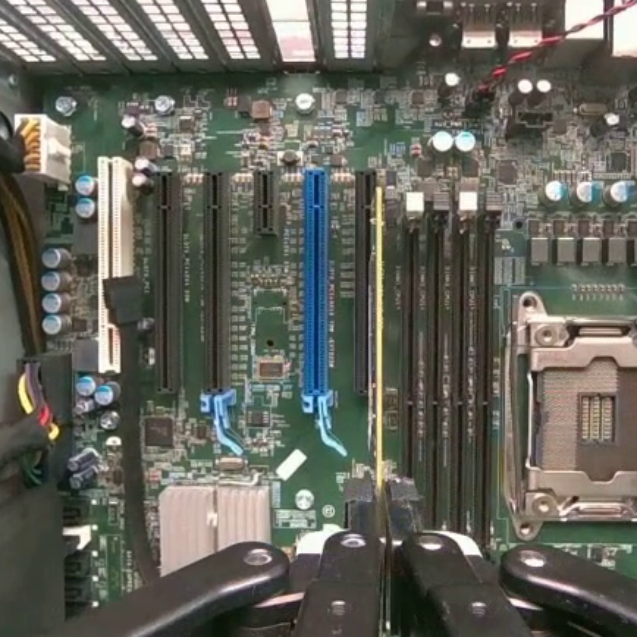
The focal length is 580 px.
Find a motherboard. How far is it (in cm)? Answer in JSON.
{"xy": [407, 275], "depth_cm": 23.8}
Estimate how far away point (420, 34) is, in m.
0.232
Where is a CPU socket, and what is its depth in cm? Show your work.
Location: (596, 417)
Endpoints: (597, 521), (599, 317)
Apparent size = sqrt((599 - 597)**2 + (521 - 317)**2) = 204 px
Actual size ~ 8.4 cm
Depth = focal length * actual size / apparent size = 580 * 8.4 / 204 = 23.9 cm
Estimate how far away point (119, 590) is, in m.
0.246
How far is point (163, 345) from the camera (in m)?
0.235
